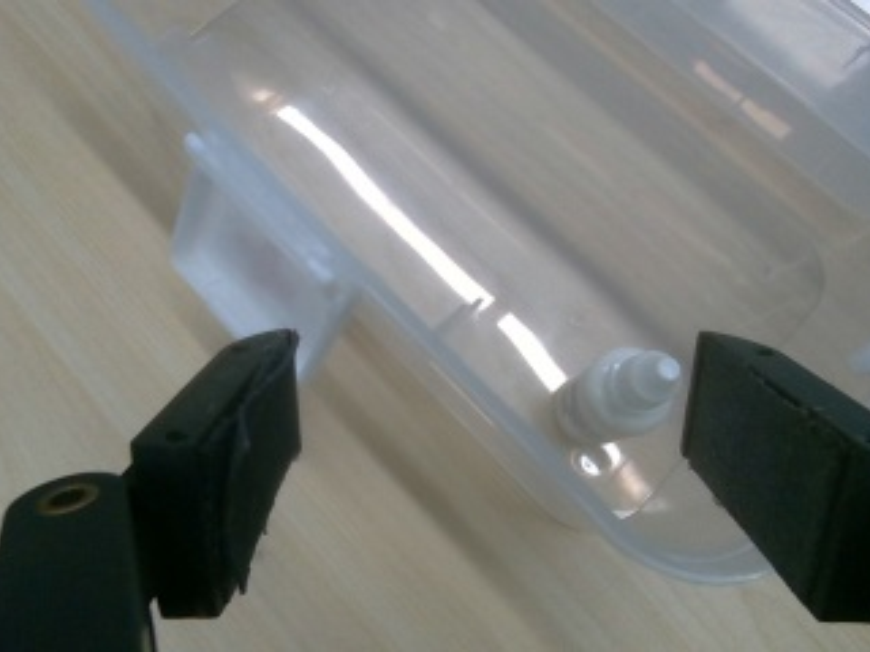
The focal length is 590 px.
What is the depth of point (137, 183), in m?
0.273
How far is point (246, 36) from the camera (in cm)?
29.6
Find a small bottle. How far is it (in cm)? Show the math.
Location: (615, 400)
Endpoints: (601, 357), (638, 433)
Apparent size = √((638 − 601)² + (433 − 357)²) = 85 px
Physical size ≈ 2.8 cm
Depth = focal length × physical size ÷ apparent size = 590 × 2.8 ÷ 85 = 19.4 cm
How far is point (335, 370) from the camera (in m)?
0.251
